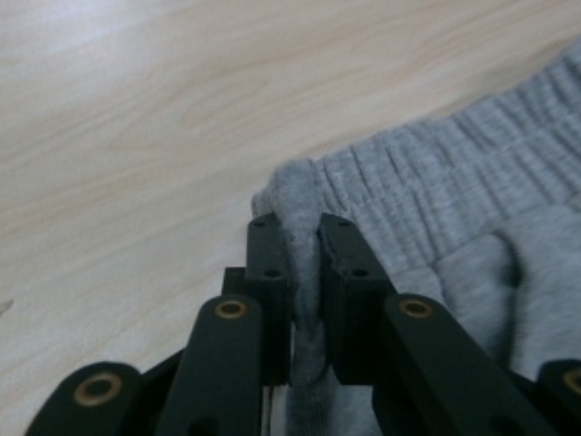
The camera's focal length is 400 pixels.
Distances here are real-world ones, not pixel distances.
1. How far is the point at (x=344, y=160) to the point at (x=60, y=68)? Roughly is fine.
11 cm.
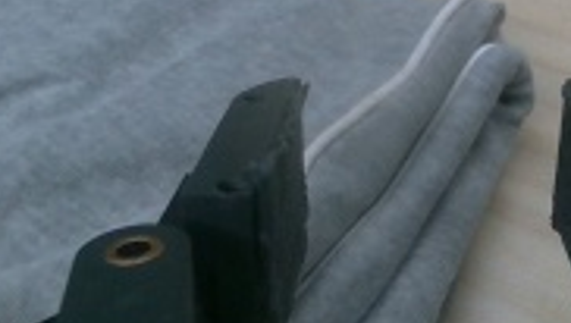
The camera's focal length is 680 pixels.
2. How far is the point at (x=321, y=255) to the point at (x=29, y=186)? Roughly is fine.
8 cm.
